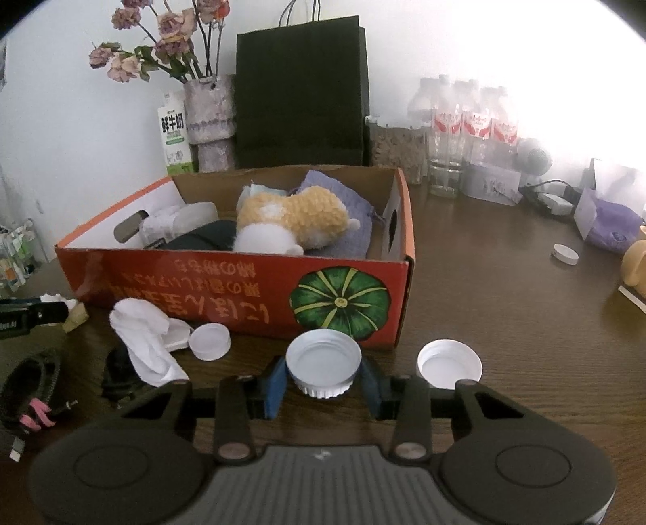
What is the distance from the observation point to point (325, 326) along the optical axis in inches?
7.50

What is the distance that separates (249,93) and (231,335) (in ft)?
1.651

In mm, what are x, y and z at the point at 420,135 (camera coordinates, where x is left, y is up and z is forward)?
(-173, 277, 465)

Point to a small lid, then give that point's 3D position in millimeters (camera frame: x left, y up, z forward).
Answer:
(565, 254), at (-312, 48, 292)

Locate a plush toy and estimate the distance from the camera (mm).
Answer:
(298, 218), 252 mm

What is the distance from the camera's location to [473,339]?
203mm

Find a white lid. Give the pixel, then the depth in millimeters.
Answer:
[324, 362], 145 millimeters

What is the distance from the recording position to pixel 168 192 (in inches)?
14.99

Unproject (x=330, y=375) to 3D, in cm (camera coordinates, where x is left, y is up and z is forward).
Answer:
(-0.3, -4.0, 13.8)

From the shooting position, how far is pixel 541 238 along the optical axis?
34.7 cm

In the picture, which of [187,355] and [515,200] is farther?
[515,200]

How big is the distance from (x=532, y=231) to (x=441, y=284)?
0.244 metres

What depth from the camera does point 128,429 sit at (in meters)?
0.055

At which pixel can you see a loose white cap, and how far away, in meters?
(448,363), 0.170 meters

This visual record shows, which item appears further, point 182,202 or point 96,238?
point 182,202

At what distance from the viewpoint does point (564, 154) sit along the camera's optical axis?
0.461 m

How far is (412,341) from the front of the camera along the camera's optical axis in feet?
0.676

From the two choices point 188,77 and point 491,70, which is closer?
point 491,70

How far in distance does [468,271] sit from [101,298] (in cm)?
36.4

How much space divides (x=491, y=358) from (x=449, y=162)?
0.420 meters

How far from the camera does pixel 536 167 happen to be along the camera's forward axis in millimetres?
457
